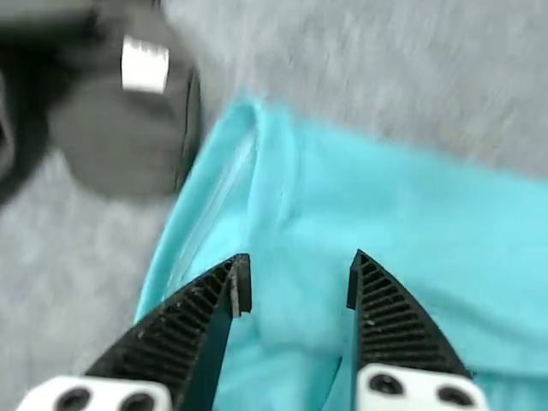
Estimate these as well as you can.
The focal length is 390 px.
**Quick sanity check: pixel (156,122) more than 20 centimeters out from the camera? Write 1 for yes and 0 for no.**
0

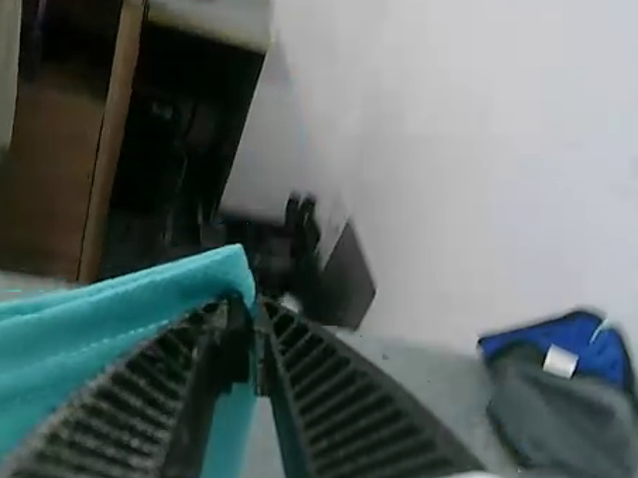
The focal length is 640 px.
**Quick sanity check: pixel (333,161) more than 130 centimeters out from the camera? Write 1 for yes and 0 for no.**
1

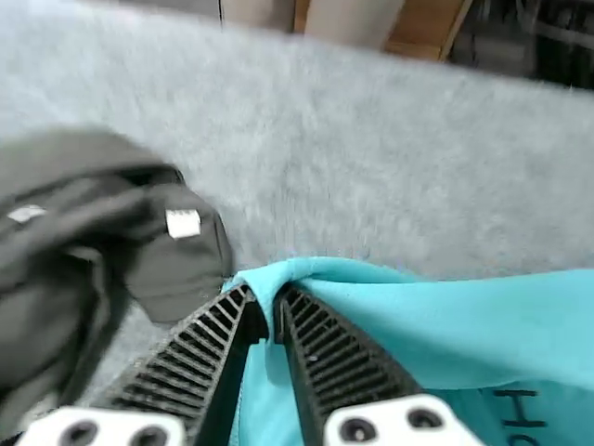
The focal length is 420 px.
**Quick sanity check: pixel (238,308) more than 22 centimeters out from the camera? Write 1 for yes and 0 for no.**
0

